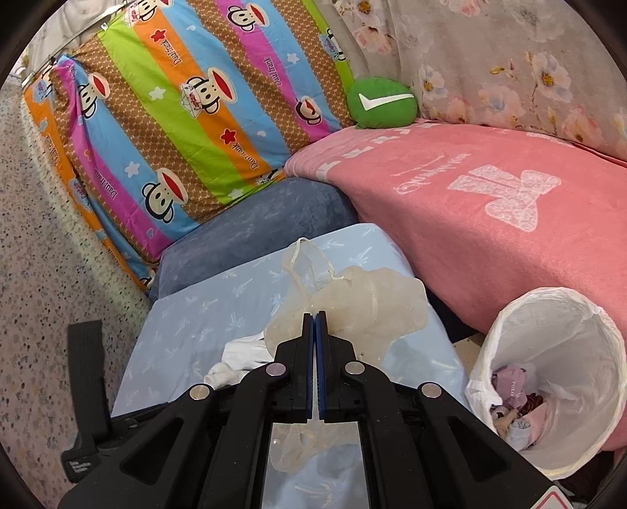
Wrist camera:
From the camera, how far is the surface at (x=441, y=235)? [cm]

The surface at (x=441, y=235) sits about 42 cm away.

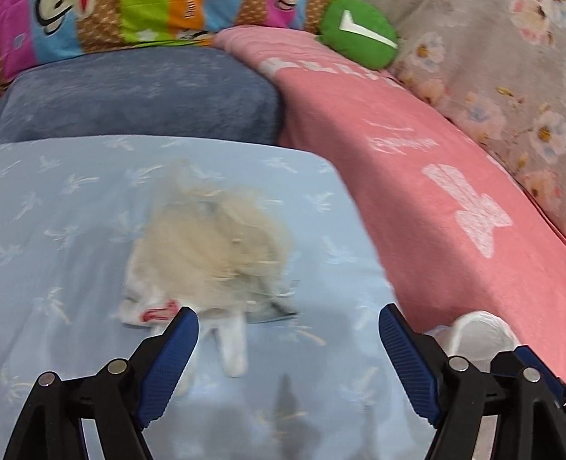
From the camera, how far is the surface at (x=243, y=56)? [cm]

The surface at (x=243, y=56) sits about 72 cm away.

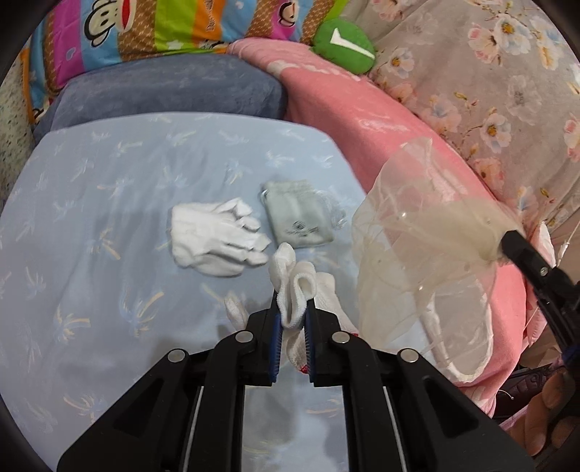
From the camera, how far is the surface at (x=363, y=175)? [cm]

The surface at (x=363, y=175) sits about 50 cm away.

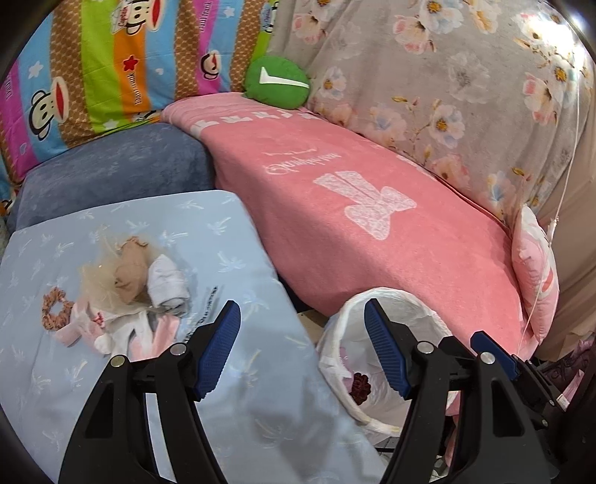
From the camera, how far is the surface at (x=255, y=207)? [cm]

The surface at (x=255, y=207) sits about 57 cm away.

